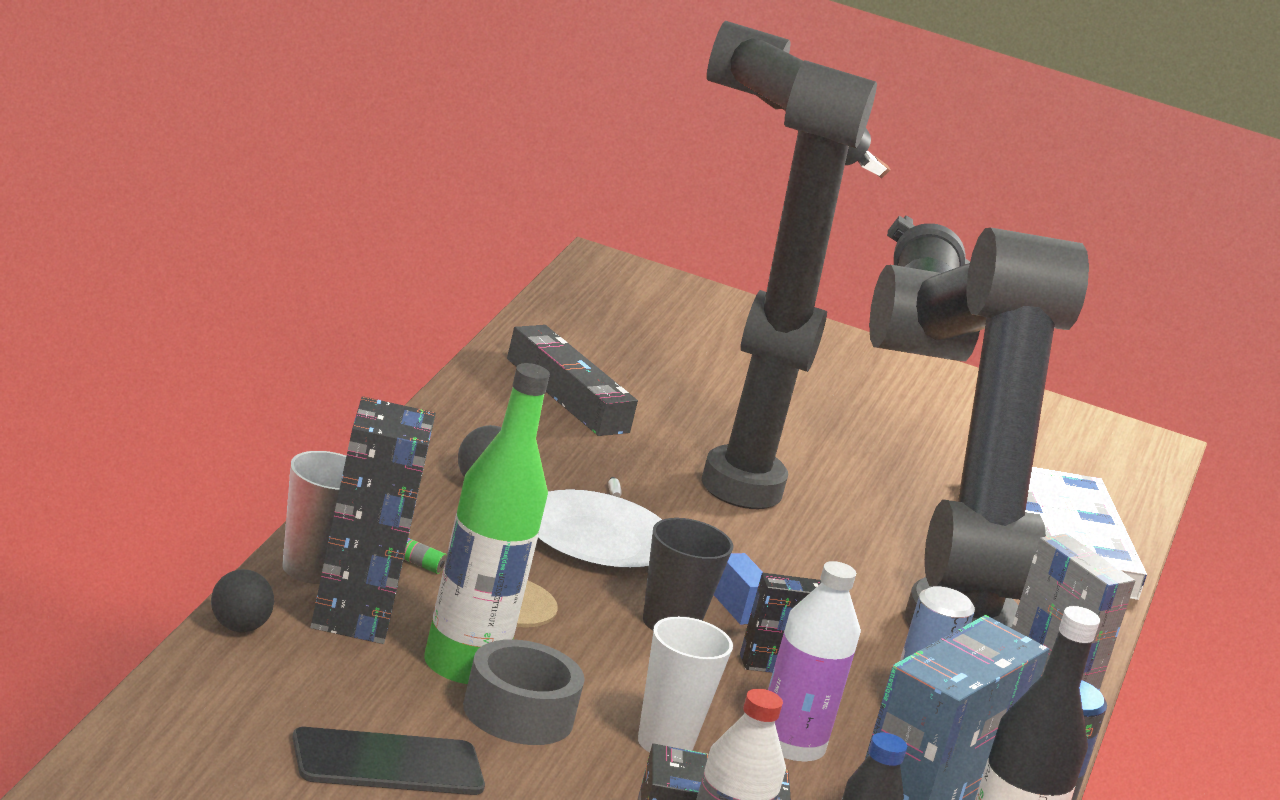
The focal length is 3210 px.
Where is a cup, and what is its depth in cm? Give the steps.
Location: (681, 681)
Edges: (677, 747), (696, 619)
Size in the image = √((696 − 677)² + (747 − 619)²) = 129 px
Real size ≈ 11.6 cm
Distance from the camera = focal length × real size ÷ size in the image = 3210 × 11.6 ÷ 129 = 288.7 cm
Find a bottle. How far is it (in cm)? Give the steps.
Location: (492, 536)
Edges: (460, 682), (534, 364)
Size in the image = √((534 − 460)² + (682 − 364)²) = 326 px
Real size ≈ 30.8 cm
Distance from the camera = focal length × real size ÷ size in the image = 3210 × 30.8 ÷ 326 = 303.3 cm
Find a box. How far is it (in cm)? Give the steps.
Location: (372, 519)
Edges: (346, 635), (397, 404)
Size in the image = √((397 − 346)² + (635 − 404)²) = 237 px
Real size ≈ 21.9 cm
Distance from the camera = focal length × real size ÷ size in the image = 3210 × 21.9 ÷ 237 = 296.6 cm
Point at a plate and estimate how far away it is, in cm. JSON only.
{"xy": [598, 528], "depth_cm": 324.2}
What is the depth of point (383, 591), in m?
2.917
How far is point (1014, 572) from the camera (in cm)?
315.2
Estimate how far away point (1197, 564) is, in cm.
521.0
